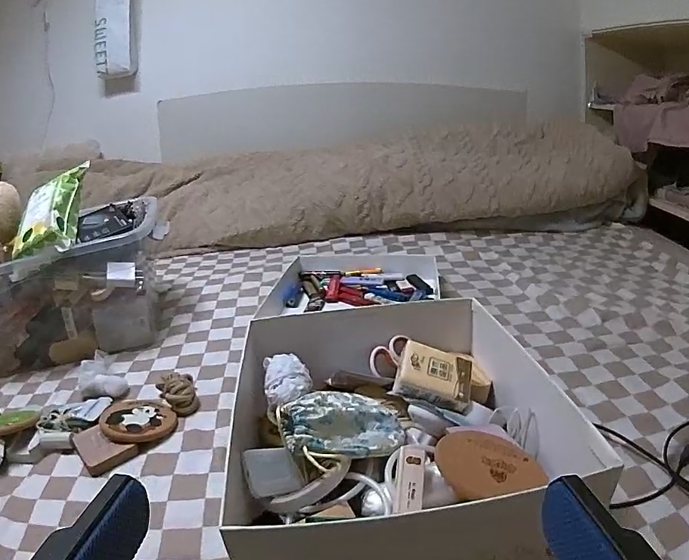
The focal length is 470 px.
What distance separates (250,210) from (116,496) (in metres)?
1.08

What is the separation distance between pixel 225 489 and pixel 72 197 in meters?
0.59

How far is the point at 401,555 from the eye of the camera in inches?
9.65

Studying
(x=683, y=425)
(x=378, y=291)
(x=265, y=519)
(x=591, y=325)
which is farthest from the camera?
(x=378, y=291)

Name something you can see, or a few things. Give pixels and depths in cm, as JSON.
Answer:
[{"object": "white hanging bag", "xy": [113, 27], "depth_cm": 110.9}, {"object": "open white shoebox", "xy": [388, 550], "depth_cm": 24.2}]

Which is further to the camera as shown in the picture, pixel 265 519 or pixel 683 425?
pixel 683 425

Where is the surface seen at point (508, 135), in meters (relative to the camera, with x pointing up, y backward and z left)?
(0.440, -1.282, -0.479)

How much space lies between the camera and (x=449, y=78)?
53.25 inches

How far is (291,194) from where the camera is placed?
3.720 feet

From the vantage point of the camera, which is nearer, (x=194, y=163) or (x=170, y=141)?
(x=194, y=163)

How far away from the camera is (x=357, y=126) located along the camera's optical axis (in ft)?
4.51

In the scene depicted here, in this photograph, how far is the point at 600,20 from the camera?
1181mm

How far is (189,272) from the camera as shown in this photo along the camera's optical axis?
1.02 meters

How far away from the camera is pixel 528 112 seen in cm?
140.5

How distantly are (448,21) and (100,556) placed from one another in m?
1.54

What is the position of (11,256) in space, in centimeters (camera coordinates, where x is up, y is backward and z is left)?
(5.4, -59.1, 51.3)

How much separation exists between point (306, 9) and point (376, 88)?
1.093 ft

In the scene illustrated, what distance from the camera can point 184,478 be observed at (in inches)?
16.53
